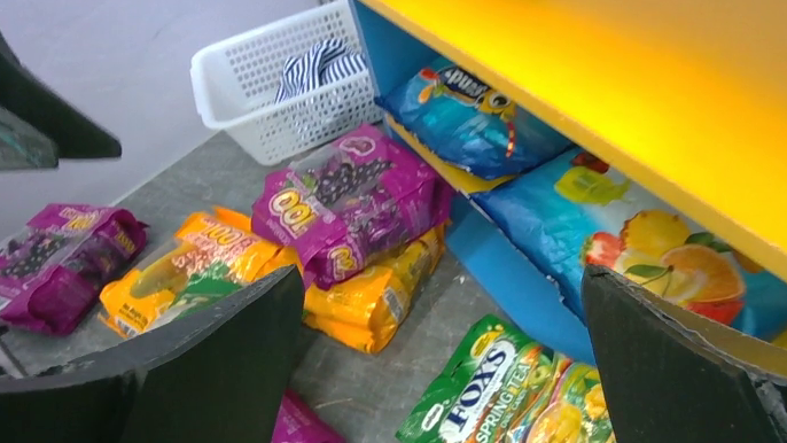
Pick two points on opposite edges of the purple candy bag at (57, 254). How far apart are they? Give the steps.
Physical size ≈ 16.1 cm
Edges: (2, 320), (99, 206)
Size in pixels = √((99 - 2)² + (320 - 206)²) = 150 px
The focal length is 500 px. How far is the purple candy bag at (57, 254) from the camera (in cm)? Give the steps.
Distance = focal length × physical size / size in pixels = 500 × 16.1 / 150 = 53.7 cm
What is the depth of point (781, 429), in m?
0.061
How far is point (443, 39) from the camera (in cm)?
30.2
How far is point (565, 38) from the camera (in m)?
0.281
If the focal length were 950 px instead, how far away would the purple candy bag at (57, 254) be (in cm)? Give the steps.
Distance = focal length × physical size / size in pixels = 950 × 16.1 / 150 = 102.0 cm
